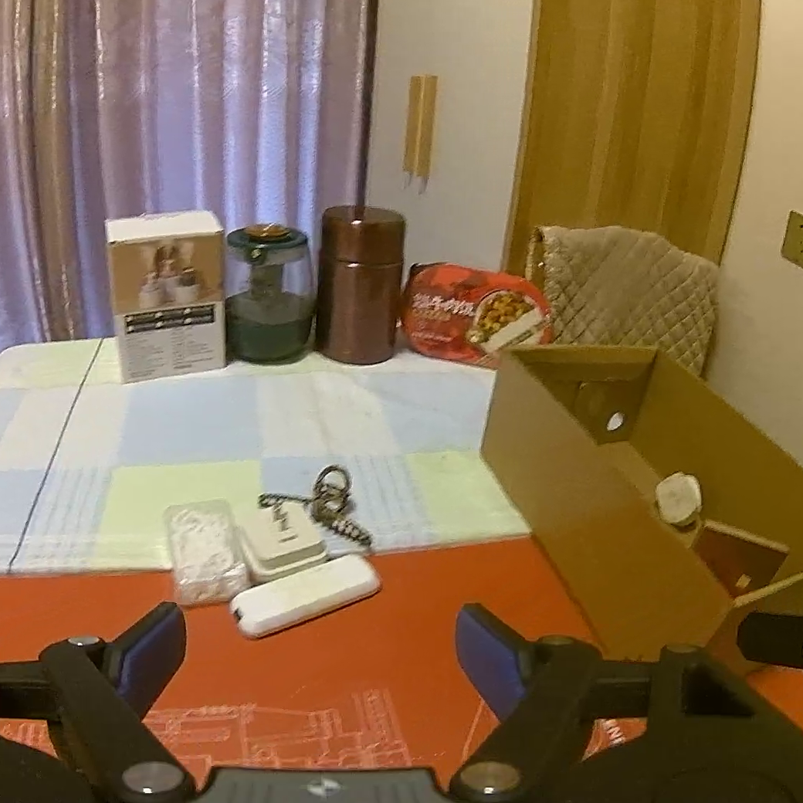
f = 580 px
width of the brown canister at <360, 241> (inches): 4.1
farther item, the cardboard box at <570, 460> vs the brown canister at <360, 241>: brown canister
